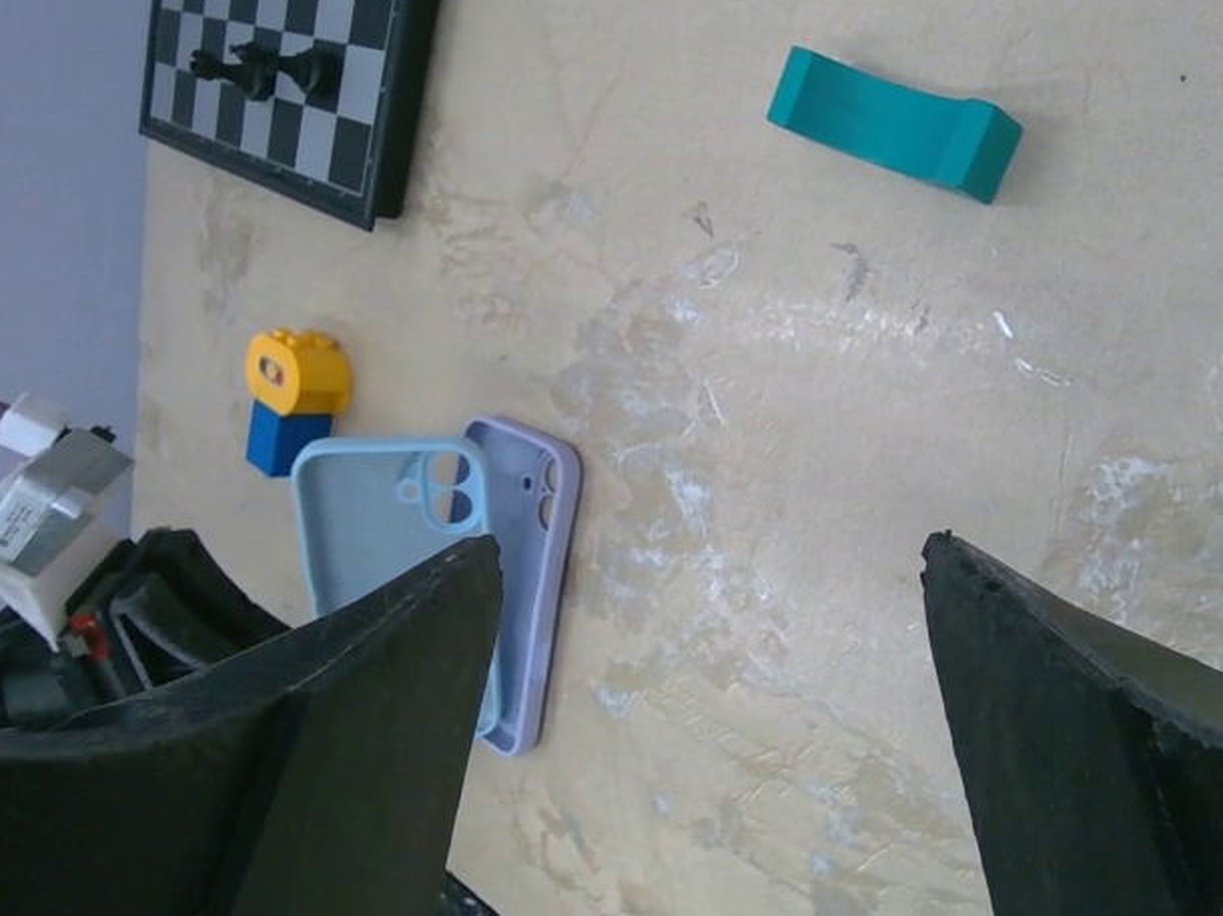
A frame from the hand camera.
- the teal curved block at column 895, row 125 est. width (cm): 2.5
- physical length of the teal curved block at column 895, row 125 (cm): 7.7
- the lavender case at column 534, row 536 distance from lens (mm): 383
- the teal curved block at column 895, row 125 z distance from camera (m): 0.273
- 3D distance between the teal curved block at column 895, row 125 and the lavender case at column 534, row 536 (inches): 8.8
